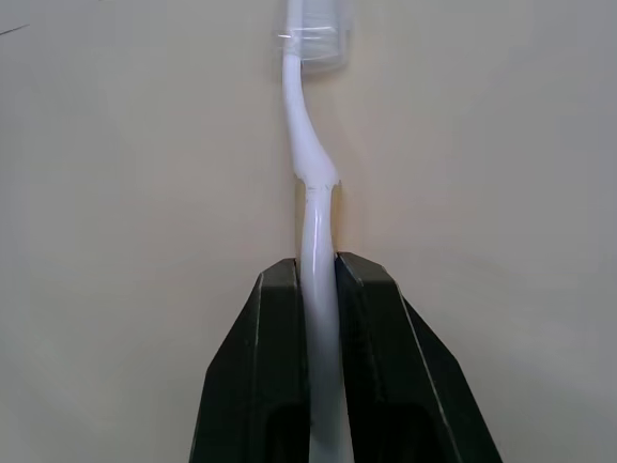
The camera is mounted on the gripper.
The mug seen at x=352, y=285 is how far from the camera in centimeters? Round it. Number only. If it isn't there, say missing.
missing
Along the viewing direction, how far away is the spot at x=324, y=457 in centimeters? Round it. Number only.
8
